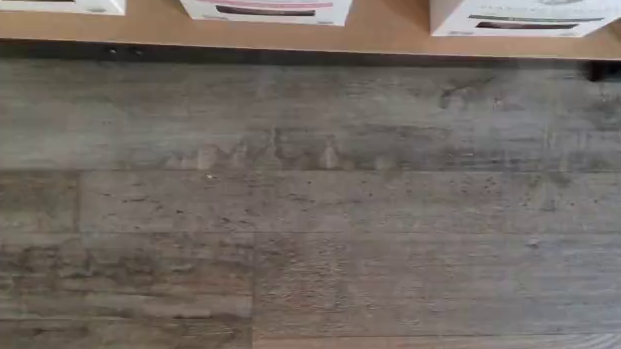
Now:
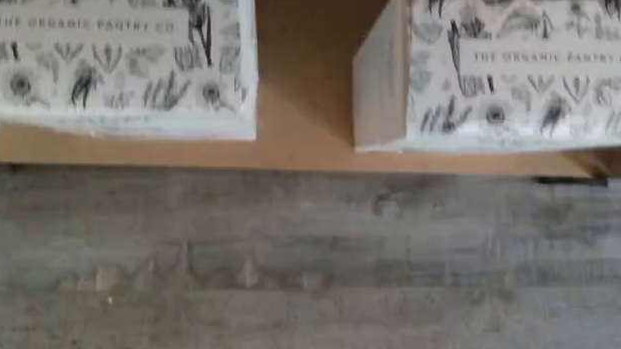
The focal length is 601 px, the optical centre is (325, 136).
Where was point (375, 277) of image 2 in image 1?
[441, 162]
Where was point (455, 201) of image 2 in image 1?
[513, 96]
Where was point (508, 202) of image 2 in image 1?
[562, 97]
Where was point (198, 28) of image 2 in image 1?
out of view
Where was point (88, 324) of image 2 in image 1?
[191, 197]
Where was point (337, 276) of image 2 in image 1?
[407, 160]
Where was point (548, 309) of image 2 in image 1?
[598, 193]
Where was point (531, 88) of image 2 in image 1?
out of view
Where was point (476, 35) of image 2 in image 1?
out of view
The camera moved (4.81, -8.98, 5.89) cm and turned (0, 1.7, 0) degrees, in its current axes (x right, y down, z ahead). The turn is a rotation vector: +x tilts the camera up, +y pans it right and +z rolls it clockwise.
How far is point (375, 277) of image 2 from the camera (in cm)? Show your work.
Same point in image 1: (441, 162)
Lens distortion: small
With the camera's turn undone = (441, 162) rotated by (0, -1.7, 0) degrees = (423, 162)
Shift in y = 162 − 277 = -115 px
Pixels from centre = 162 − 136 = 26 px
Depth = (focal length × move down − pixels from centre × move ahead) / shift = (601 × (-8.98) − 26 × 5.89) / (-115) = (-5396.98 − 153.14) / (-115) = -5550.12 / (-115) = 48.3 cm
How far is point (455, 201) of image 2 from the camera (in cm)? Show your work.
Same point in image 1: (513, 96)
Lens distortion: small
With the camera's turn undone = (513, 96) rotated by (0, -1.7, 0) degrees = (494, 96)
Shift in y = 96 − 201 = -105 px
Pixels from centre = 96 − 136 = -40 px
Depth = (focal length × move down − pixels from centre × move ahead) / shift = (601 × (-8.98) − (-40) × 5.89) / (-105) = (-5396.98 − (-235.6)) / (-105) = -5161.38 / (-105) = 49.2 cm
